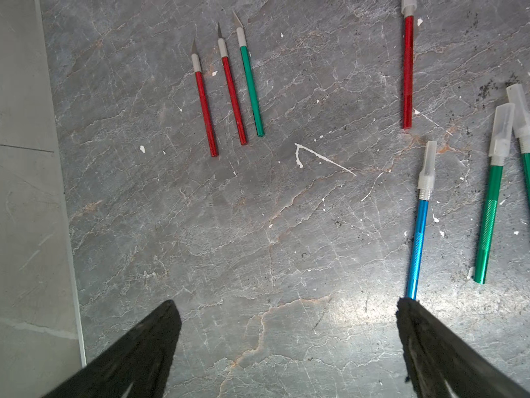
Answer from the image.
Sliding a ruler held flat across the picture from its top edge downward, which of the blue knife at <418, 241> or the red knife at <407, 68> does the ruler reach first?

the red knife

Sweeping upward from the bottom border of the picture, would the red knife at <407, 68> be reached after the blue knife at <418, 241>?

yes

